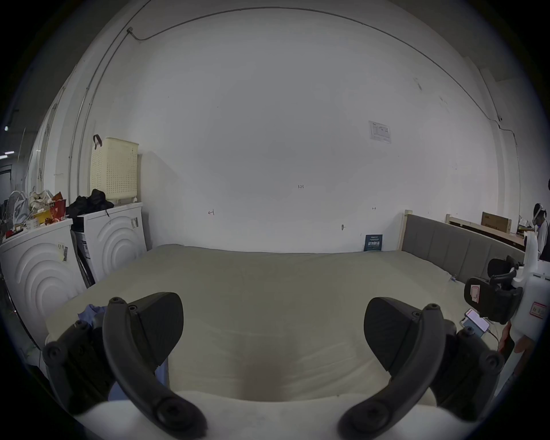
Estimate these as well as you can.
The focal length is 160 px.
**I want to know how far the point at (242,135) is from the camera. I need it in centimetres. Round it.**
The point at (242,135) sits about 102 centimetres away.

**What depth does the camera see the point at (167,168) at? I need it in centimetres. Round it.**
The depth is 106 centimetres.

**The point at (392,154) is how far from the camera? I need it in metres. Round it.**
Maybe 1.04 metres.

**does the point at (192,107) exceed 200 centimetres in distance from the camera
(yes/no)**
no

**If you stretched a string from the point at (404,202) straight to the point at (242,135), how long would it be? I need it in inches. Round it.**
Just about 56 inches.

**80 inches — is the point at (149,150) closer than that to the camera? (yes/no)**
yes

